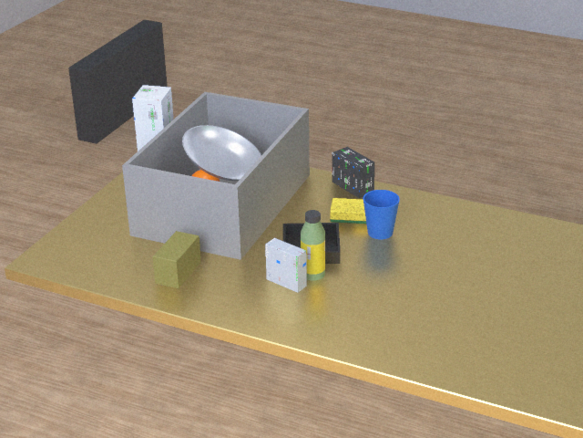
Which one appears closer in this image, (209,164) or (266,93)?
(209,164)

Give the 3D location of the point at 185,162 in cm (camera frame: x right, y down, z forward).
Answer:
(-24.2, -12.7, 251.6)

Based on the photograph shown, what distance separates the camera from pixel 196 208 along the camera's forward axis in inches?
88.36

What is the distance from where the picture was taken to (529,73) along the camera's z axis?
15.511 ft

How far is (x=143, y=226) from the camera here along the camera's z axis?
2325 millimetres

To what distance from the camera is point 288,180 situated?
2.438m

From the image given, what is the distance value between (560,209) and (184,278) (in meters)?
1.938

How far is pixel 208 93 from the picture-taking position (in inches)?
100.56

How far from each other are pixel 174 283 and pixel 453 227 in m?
0.612

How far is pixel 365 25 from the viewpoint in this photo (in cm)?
523.7

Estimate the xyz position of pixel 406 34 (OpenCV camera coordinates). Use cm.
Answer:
(53.5, -85.6, 513.0)

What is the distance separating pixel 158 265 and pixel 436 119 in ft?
7.888

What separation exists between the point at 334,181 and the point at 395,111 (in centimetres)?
196.7

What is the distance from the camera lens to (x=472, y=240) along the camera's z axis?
91.04 inches

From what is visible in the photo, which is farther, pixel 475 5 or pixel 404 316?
pixel 475 5

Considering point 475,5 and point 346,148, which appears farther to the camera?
point 475,5

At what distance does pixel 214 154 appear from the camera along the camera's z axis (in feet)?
7.966

